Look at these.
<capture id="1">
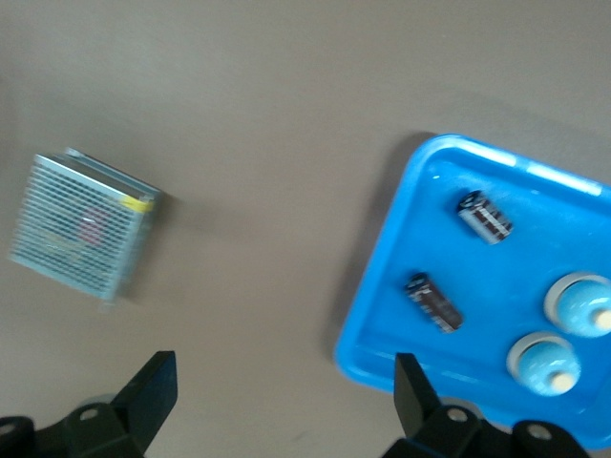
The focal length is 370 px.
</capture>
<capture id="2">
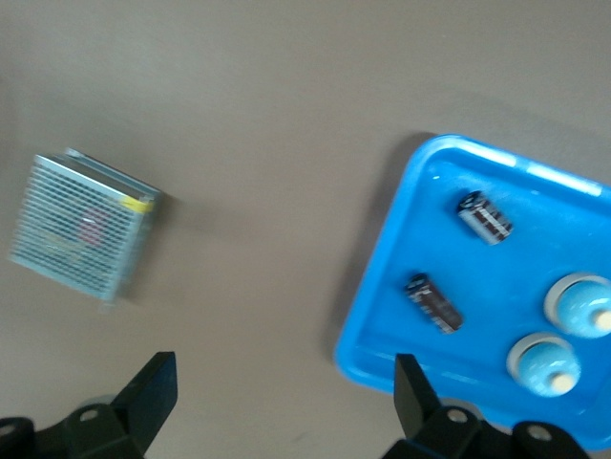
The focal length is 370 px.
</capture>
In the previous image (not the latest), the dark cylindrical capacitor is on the right.
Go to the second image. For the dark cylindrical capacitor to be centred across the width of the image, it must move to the left.
